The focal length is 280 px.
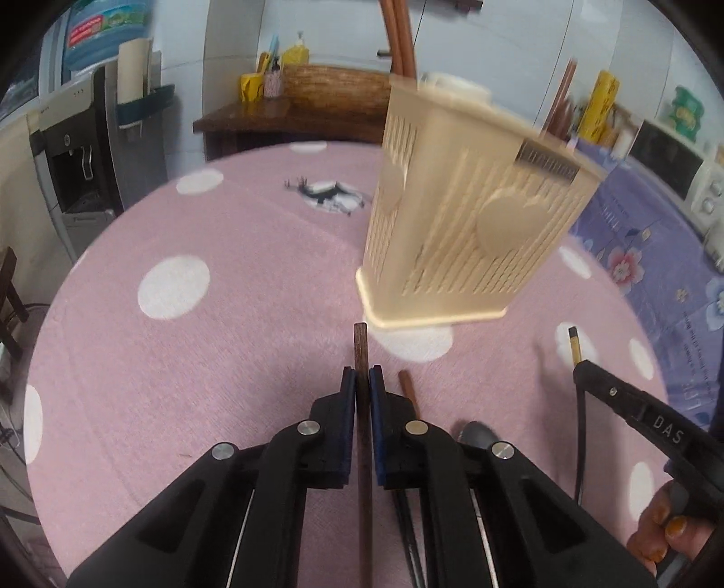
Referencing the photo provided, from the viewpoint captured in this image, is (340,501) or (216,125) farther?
(216,125)

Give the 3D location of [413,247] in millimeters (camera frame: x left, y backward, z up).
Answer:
(-27, -144, 30)

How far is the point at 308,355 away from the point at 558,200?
0.607ft

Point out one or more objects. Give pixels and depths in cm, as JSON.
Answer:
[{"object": "spoon", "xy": [475, 432], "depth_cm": 14.1}, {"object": "cream holder", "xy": [462, 235], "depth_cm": 14.1}]

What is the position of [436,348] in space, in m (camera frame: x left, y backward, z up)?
(-0.054, -0.196, -0.032)

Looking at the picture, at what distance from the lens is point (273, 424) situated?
14.1cm

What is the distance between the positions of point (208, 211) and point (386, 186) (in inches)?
8.49

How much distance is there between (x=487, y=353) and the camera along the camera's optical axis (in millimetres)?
200

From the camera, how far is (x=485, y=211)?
0.419 feet

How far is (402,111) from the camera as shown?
11.1 cm

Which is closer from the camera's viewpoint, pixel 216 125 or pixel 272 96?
pixel 216 125

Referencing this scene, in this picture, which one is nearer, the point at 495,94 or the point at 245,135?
the point at 245,135

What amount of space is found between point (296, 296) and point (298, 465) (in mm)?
154

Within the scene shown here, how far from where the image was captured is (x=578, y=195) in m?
0.124

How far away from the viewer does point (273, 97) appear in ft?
2.436

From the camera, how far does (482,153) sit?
0.329 feet

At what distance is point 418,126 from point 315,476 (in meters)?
0.133

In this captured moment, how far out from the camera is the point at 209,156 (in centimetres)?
67.1
